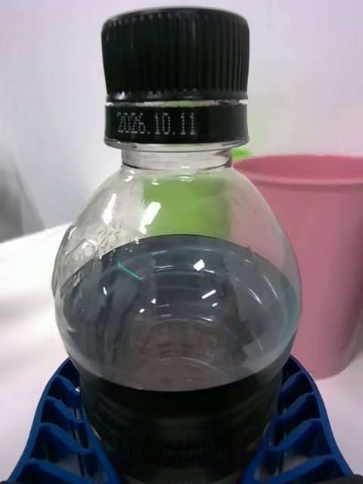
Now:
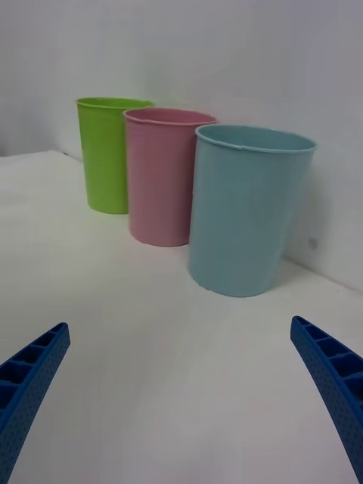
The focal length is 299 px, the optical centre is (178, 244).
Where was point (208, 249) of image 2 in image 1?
out of view
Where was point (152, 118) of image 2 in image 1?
[258, 171]
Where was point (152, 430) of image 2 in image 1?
out of view
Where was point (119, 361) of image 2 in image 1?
out of view
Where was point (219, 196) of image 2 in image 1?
out of view
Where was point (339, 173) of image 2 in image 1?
out of view
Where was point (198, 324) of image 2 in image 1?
out of view
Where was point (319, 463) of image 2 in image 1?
out of view
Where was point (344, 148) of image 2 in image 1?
out of view
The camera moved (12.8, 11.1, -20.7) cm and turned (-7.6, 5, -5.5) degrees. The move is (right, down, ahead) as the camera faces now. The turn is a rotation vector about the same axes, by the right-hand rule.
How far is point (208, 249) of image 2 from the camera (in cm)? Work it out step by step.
In image 1: out of view, so can't triangulate
Depth ≈ 43.7 cm
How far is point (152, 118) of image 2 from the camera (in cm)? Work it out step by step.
In image 1: (258, 171)
Lens distortion: small
Corrected for the turn = (258, 171) rotated by (7.6, -5, 5.5) degrees = (242, 136)
Disparity in x = 242 − 152 = 90 px
Pixels from centre = 242 − 178 = 64 px
Depth = (focal length × move right − pixels from centre × move ahead) / disparity = (299 × 12.8 − 64 × (-20.7)) / 90 = (3827.2 − (-1324.8)) / 90 = 5152 / 90 = 57.2 cm
